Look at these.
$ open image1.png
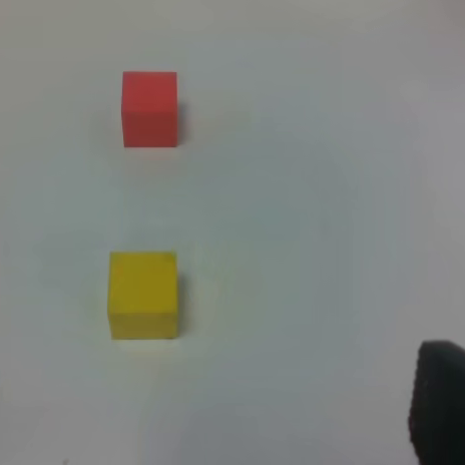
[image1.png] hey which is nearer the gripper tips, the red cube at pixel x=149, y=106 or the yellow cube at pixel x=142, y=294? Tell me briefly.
Pretty sure it's the yellow cube.

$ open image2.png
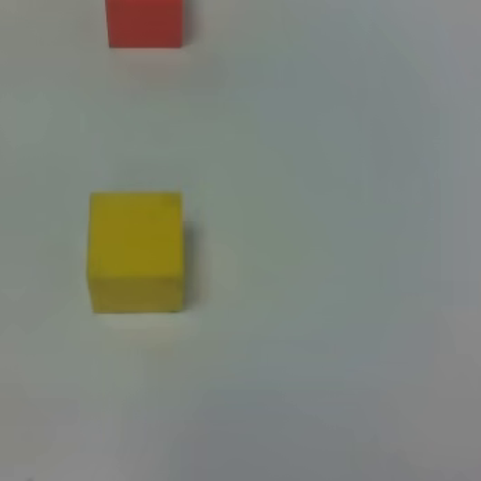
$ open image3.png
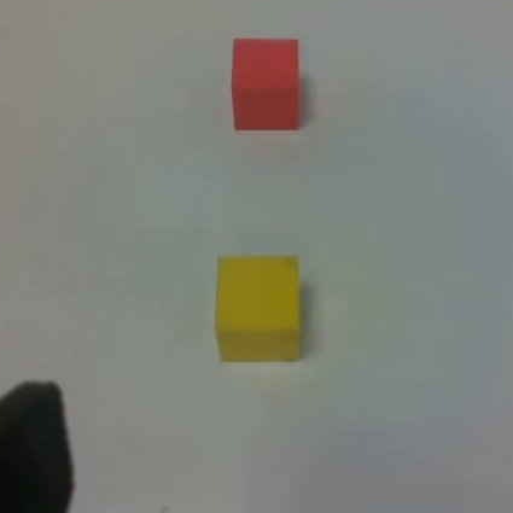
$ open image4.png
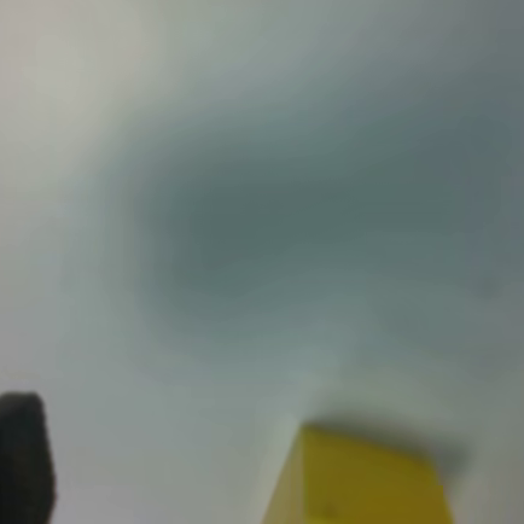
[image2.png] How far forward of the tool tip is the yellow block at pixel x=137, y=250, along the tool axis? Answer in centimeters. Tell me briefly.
20.9 cm or so.

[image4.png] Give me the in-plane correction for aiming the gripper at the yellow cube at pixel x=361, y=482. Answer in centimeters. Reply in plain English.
1.8 cm to the right and 6.4 cm down, then it's aligned.

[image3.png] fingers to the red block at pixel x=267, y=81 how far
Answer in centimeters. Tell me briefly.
About 33.1 cm from the red block at pixel x=267, y=81.

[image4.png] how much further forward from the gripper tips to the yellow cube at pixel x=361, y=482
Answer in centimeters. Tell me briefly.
The yellow cube at pixel x=361, y=482: 5.7 cm.

